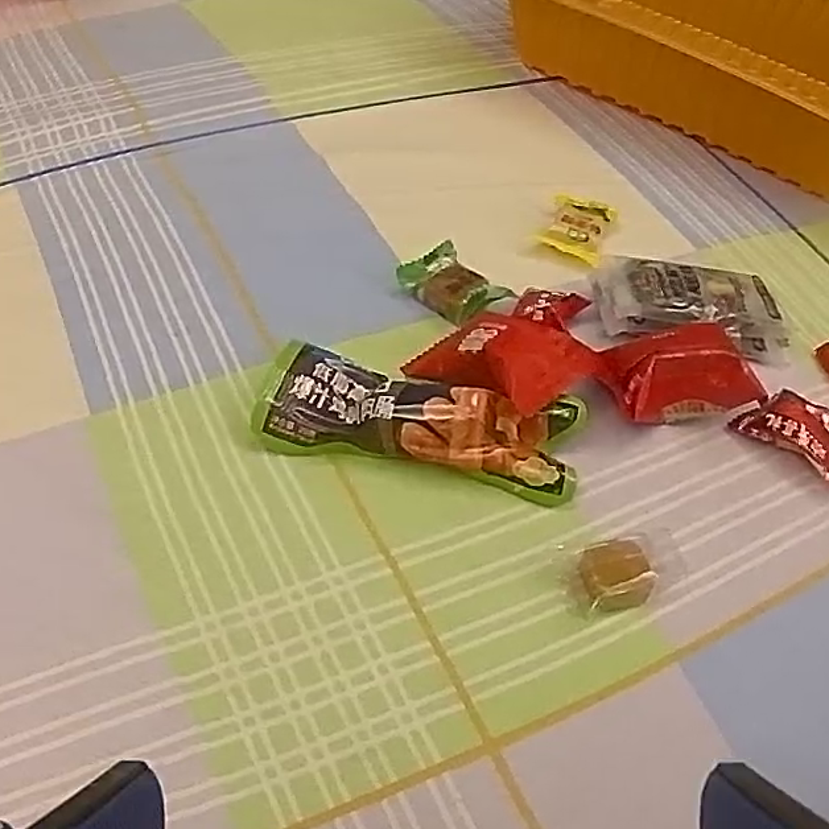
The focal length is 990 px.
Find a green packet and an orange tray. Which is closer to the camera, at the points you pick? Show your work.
Green packet: pixel (314, 401), depth ≈ 34.1 cm
Orange tray: pixel (667, 50), depth ≈ 47.4 cm
Compare the depths: 34.1 < 47.4
Closer: green packet
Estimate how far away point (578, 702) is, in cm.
30.2
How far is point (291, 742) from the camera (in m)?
0.28
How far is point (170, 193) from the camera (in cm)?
43.6
